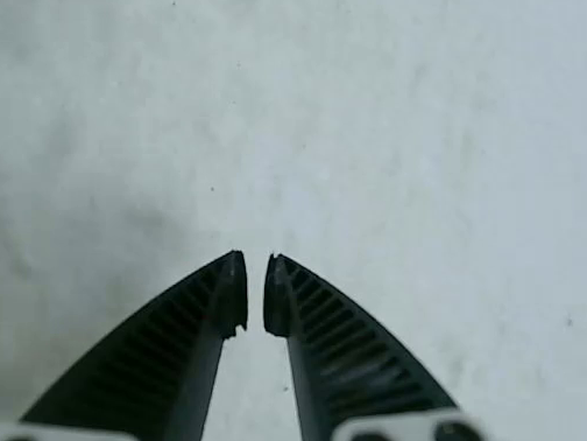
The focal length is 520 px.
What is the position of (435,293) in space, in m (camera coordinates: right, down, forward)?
(0.062, 0.032, 0.230)

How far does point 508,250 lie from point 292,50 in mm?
135

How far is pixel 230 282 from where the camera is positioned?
12.3 centimetres

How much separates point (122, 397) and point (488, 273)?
19.5cm

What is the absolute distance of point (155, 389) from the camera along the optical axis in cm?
8.9

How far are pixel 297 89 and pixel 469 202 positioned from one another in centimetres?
9.6

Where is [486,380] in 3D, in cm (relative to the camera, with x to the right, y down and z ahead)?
(8.5, 7.1, 23.6)

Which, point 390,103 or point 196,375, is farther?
point 390,103

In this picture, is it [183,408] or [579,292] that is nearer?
[183,408]

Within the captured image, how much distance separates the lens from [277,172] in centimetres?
20.6

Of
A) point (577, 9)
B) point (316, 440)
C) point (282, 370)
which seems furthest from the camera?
point (577, 9)

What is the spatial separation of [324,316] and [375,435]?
35 millimetres

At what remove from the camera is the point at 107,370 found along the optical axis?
0.094 metres

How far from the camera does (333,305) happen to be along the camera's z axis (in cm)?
11.4

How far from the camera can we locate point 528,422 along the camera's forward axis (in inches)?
9.56

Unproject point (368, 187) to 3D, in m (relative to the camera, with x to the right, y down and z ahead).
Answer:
(0.032, -0.014, 0.222)

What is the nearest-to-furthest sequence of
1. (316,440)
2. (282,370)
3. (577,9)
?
(316,440) → (282,370) → (577,9)

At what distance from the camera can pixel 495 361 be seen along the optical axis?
239mm

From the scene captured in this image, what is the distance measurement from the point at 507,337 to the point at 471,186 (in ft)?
0.233

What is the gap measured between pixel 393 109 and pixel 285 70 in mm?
52

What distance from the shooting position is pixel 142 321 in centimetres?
10.6

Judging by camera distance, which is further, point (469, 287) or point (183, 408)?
point (469, 287)

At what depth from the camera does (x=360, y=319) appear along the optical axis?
10.8 cm
